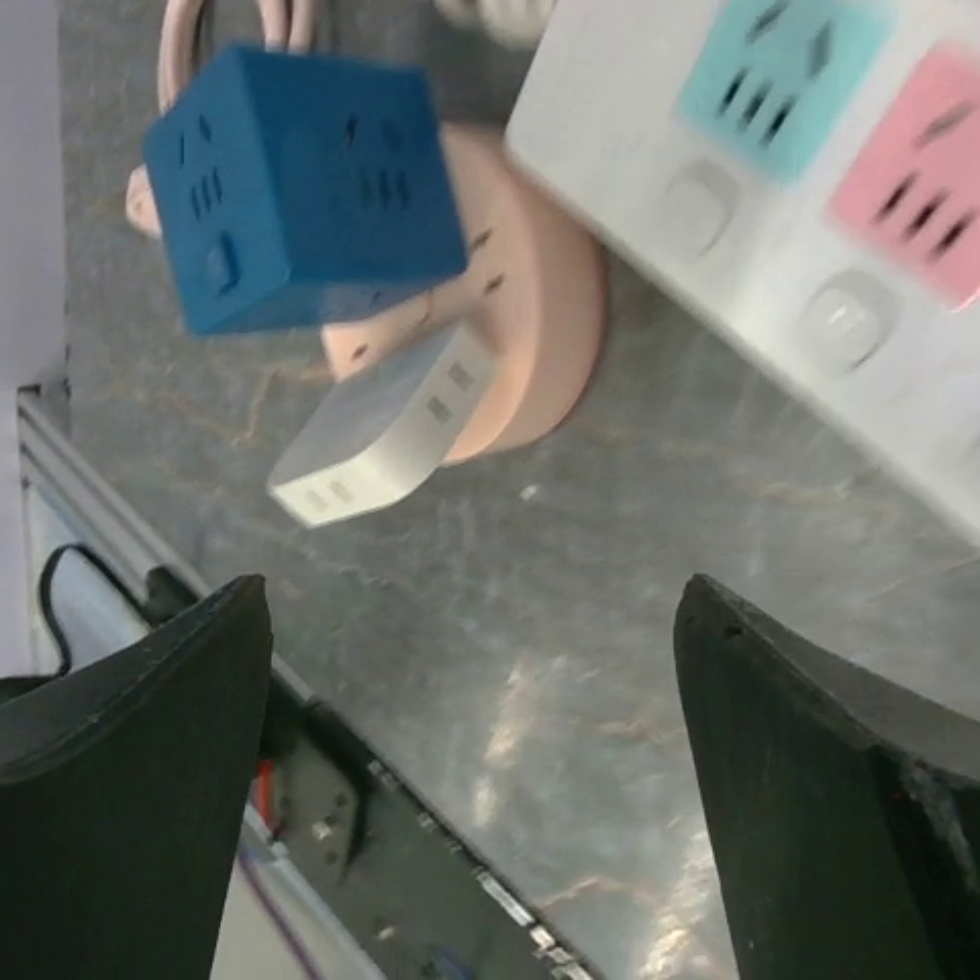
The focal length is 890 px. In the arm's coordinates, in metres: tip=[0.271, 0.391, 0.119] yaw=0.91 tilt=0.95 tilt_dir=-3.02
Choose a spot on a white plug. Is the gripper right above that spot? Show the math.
White plug: pixel (368, 450)
Where the gripper would land: (779, 473)
Gap right in the picture ~ -0.069 m
Gap up in the picture ~ 0.009 m
Picture right, in the arm's axes = (cos(yaw), sin(yaw)) = (cos(0.91), sin(0.91)) = (0.614, 0.790)
Picture up, in the arm's axes = (-sin(yaw), cos(yaw)) = (-0.790, 0.614)
Move = gap right * picture right + gap up * picture up = -0.069 * (0.614, 0.790) + 0.009 * (-0.790, 0.614) = (-0.049, -0.049) m
Target = tip + move = (0.271, 0.391) + (-0.049, -0.049) = (0.222, 0.342) m
Length of the move = sqrt((-0.049)**2 + (-0.049)**2) = 0.069 m
Lined up (within 0.02 m)? 0.069 >= 0.02, so no
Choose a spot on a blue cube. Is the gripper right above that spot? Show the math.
Blue cube: pixel (290, 148)
Where the gripper would land: (779, 473)
Gap right in the picture ~ -0.091 m
Gap up in the picture ~ 0.078 m
Picture right, in the arm's axes = (cos(yaw), sin(yaw)) = (cos(0.91), sin(0.91)) = (0.614, 0.790)
Picture up, in the arm's axes = (-sin(yaw), cos(yaw)) = (-0.790, 0.614)
Move = gap right * picture right + gap up * picture up = -0.091 * (0.614, 0.790) + 0.078 * (-0.790, 0.614) = (-0.117, -0.024) m
Target = tip + move = (0.271, 0.391) + (-0.117, -0.024) = (0.154, 0.367) m
Length of the move = sqrt((-0.117)**2 + (-0.024)**2) = 0.119 m
Lined up (within 0.02 m)? 0.119 >= 0.02, so no
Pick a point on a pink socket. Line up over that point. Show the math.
Pink socket: pixel (974, 154)
Where the gripper would land: (779, 473)
Gap right in the picture ~ 0.045 m
Gap up in the picture ~ 0.072 m
Picture right, in the arm's axes = (cos(yaw), sin(yaw)) = (cos(0.91), sin(0.91)) = (0.614, 0.790)
Picture up, in the arm's axes = (-sin(yaw), cos(yaw)) = (-0.790, 0.614)
Move = gap right * picture right + gap up * picture up = 0.045 * (0.614, 0.790) + 0.072 * (-0.790, 0.614) = (-0.029, 0.080) m
Target = tip + move = (0.271, 0.391) + (-0.029, 0.080) = (0.242, 0.471) m
Length of the move = sqrt((-0.029)**2 + 0.080**2) = 0.085 m
Lined up already (within 0.02 m)? 0.085 >= 0.02, so no
